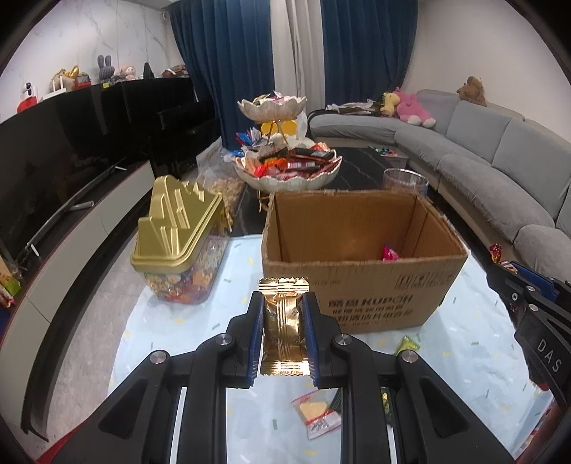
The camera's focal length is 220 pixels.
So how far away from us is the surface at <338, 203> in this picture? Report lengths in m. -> 0.311 metres
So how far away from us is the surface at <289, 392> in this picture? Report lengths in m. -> 0.230 metres
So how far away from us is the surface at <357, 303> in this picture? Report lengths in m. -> 0.228 metres
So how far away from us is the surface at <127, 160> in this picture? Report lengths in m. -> 1.361 metres
